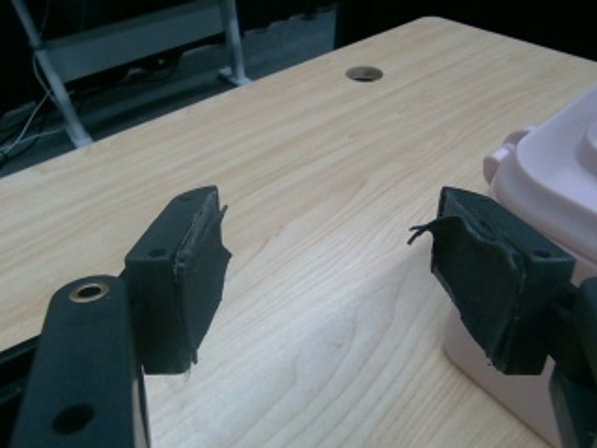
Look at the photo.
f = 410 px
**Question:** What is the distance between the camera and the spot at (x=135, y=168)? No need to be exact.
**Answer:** 41 centimetres

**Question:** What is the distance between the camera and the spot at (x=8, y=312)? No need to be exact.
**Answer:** 29 centimetres

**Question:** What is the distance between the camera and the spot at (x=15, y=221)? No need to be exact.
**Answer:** 36 centimetres

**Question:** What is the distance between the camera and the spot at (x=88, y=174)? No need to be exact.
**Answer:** 41 centimetres

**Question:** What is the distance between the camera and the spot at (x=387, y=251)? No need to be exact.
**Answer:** 32 centimetres

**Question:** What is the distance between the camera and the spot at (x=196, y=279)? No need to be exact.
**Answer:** 8 centimetres

